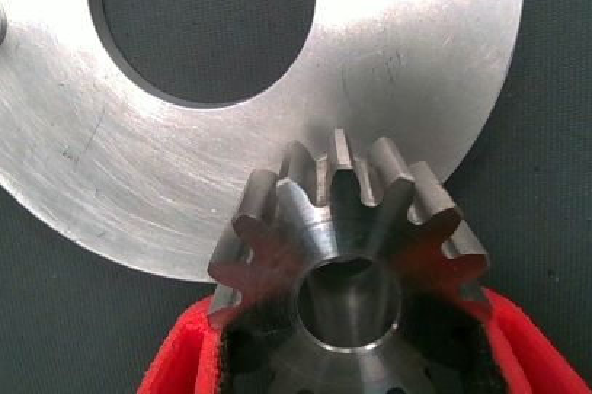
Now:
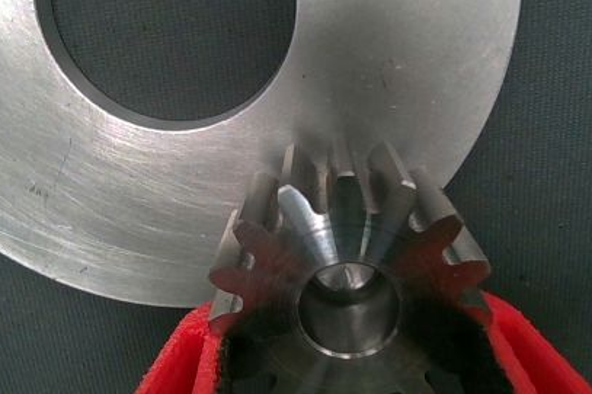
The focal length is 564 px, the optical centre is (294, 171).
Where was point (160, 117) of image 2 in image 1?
[186, 96]
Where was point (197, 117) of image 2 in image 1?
[219, 98]
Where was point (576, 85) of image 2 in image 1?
[591, 86]
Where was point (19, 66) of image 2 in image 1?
[66, 39]
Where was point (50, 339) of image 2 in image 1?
[68, 307]
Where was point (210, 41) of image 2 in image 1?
[236, 27]
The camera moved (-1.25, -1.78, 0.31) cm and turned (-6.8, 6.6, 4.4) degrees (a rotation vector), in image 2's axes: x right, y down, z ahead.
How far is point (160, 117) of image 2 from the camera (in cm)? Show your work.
Same point in image 1: (186, 96)
Lens distortion: small
Without the rotation = (186, 96) rotated by (6.8, -6.6, -4.4) degrees = (105, 35)
Disparity in y = 35 - 117 = -82 px
Pixels from centre = 35 - 171 = -136 px
Depth = (focal length · move down - pixels from centre · move ahead) / disparity = (564 · (-1.78) - (-136) · 0.31) / (-82) = (-1003.92 - (-42.16)) / (-82) = -961.76 / (-82) = 11.7 cm
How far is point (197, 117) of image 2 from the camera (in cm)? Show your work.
Same point in image 1: (219, 98)
Lens distortion: small
Without the rotation = (219, 98) rotated by (6.8, -6.6, -4.4) degrees = (141, 35)
Disparity in y = 35 - 117 = -82 px
Pixels from centre = 35 - 171 = -136 px
Depth = (focal length · move down - pixels from centre · move ahead) / disparity = (564 · (-1.78) - (-136) · 0.31) / (-82) = (-1003.92 - (-42.16)) / (-82) = -961.76 / (-82) = 11.7 cm
